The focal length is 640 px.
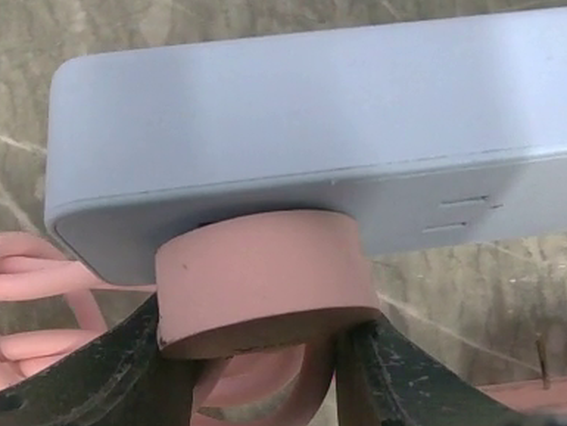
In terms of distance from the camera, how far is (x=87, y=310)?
208mm

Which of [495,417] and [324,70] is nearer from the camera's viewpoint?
[495,417]

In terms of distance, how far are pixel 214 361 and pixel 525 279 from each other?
0.454 ft

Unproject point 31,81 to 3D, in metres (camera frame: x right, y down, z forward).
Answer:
(-0.087, -0.045, 0.222)

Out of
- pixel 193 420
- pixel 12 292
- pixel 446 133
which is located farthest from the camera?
pixel 12 292

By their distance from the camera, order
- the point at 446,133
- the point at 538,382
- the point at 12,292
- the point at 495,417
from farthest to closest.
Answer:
the point at 538,382 → the point at 12,292 → the point at 446,133 → the point at 495,417

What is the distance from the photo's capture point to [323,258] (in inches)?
3.74

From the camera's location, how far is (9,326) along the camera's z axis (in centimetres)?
22.1

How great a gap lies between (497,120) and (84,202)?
61 mm

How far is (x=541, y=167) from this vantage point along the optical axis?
95mm

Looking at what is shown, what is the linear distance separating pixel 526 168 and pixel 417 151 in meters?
0.018

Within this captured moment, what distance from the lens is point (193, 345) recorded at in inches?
3.95

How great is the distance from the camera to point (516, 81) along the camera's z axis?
96mm

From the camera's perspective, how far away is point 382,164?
0.299 feet

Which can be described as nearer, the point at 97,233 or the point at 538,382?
the point at 97,233

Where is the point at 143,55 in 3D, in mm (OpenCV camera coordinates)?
(-21, -24, 98)

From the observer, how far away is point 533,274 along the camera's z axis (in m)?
0.222

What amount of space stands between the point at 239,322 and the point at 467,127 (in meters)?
0.044

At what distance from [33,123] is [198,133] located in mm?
150

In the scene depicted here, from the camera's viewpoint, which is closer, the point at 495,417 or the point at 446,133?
the point at 495,417

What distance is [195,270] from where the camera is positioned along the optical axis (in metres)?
0.094

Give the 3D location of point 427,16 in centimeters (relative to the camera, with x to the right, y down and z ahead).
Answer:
(5.1, -6.9, 22.2)

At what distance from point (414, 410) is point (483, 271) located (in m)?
0.157
